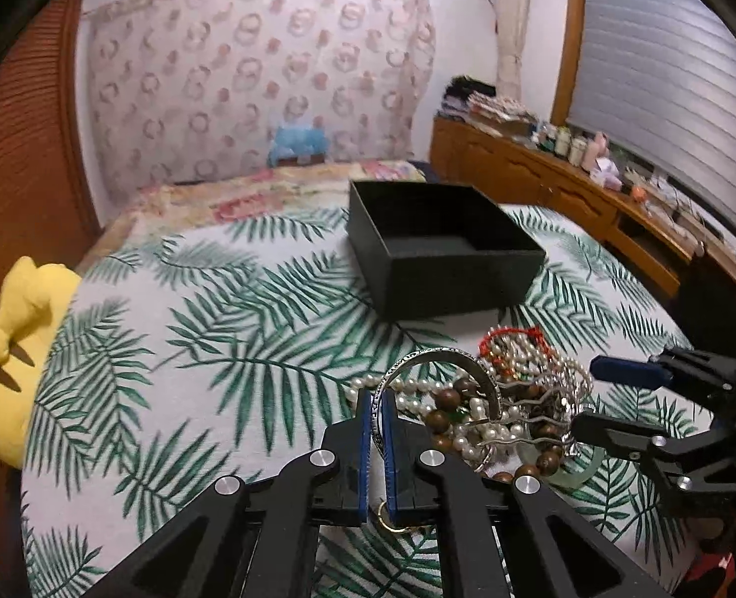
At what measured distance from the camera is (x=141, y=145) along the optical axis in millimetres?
1391

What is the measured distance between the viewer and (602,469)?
13.0 cm

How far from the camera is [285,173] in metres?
1.266

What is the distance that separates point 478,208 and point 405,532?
0.912 ft

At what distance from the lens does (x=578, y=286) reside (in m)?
0.276

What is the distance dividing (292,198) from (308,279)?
0.933m

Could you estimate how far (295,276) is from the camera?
9.75 inches

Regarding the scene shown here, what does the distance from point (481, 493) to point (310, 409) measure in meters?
0.119

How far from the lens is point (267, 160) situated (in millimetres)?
1834

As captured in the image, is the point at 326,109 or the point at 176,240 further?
the point at 326,109

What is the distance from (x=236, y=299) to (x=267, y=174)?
1.219 metres

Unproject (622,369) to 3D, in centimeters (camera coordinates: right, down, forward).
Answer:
(16.3, 4.2, 14.2)

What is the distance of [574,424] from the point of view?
11.7cm

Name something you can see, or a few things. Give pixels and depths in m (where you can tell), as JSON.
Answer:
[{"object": "cluttered wooden sideboard", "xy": [576, 193], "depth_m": 1.093}, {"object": "silver bangle", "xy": [442, 354]}, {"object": "yellow plush toy", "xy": [14, 357]}, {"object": "black box", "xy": [442, 277], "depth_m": 0.196}]

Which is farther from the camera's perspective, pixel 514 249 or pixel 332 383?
pixel 514 249

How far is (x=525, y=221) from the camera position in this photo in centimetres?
38.2

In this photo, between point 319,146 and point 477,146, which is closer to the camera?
point 477,146

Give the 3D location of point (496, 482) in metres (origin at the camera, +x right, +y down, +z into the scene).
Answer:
(0.035, 0.049, 0.067)
